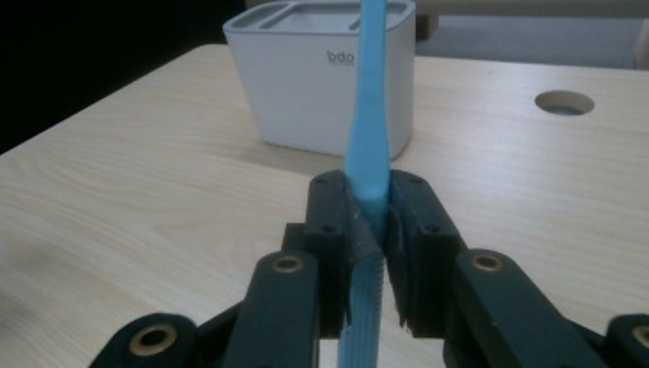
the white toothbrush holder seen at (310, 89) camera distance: 29.9 cm
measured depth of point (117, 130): 44.2 cm
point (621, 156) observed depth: 28.6 cm
